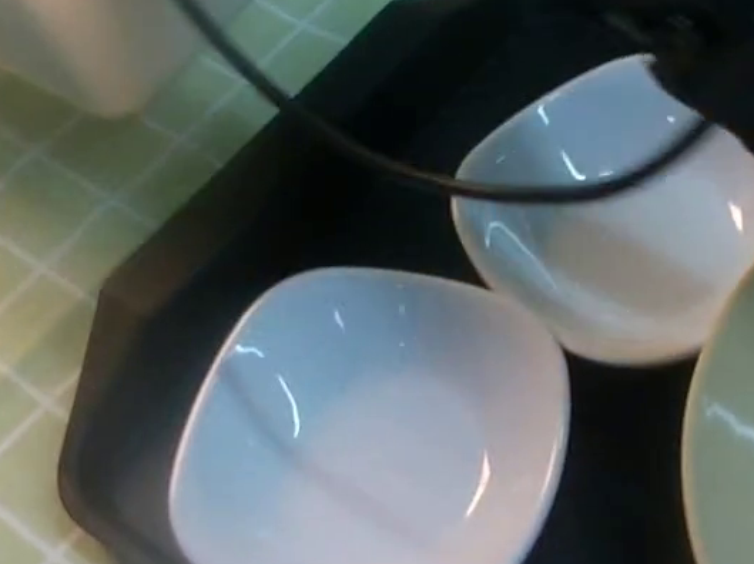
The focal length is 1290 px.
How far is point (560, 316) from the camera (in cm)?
47.6
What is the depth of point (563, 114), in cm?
51.5
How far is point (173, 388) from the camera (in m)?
0.478
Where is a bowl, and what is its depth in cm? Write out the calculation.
Location: (371, 449)
Opposite edges: (193, 409), (553, 493)
Size in pixels = sqrt((553 - 193)**2 + (493 - 409)**2) = 370 px
Real size ~ 12.7 cm
Depth = focal length * real size / size in pixels = 1290 * 12.7 / 370 = 44.3 cm
